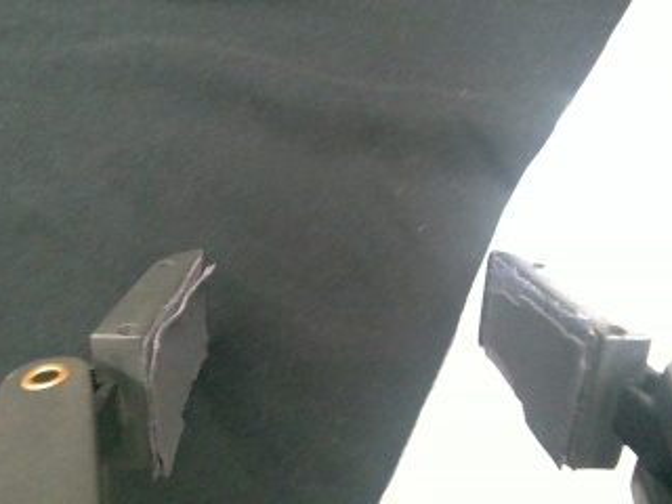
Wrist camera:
What is the direct line distance between the spot at pixel (57, 393) and the cloth near (177, 127) (inches)? Answer: 4 in
Which is farther away in this picture, the spot at pixel (57, 393) or the cloth near (177, 127)? Answer: The cloth near (177, 127)
what is distance of the spot at pixel (59, 301) to the camera
Give it in inches. Answer: 4 in
From the viewpoint of this shot, is the spot at pixel (202, 177) under 4 in away? (Y/N) Answer: N
